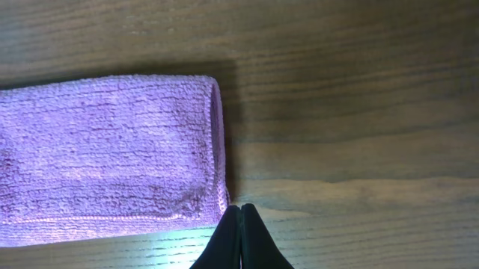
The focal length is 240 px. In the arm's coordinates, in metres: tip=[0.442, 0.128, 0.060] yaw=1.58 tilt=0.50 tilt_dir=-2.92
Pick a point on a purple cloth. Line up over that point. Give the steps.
Purple cloth: pixel (112, 139)
Spot straight below the gripper: (249, 191)
Offset right in the image ~ -0.083 m
Offset up in the image ~ 0.034 m
Image right, in the arm's axes = (cos(yaw), sin(yaw)) = (cos(1.58), sin(1.58)) = (-0.009, 1.000)
Image up, in the arm's axes = (-sin(yaw), cos(yaw)) = (-1.000, -0.009)
Move = offset right * image right + offset up * image up = -0.083 * (-0.009, 1.000) + 0.034 * (-1.000, -0.009) = (-0.033, -0.083) m
Goal = tip + move = (0.442, 0.128) + (-0.033, -0.083) = (0.409, 0.045) m
Distance to move = sqrt((-0.033)**2 + (-0.083)**2) = 0.089 m
Lined up before moving (within 0.02 m)? 0.089 >= 0.02, so no
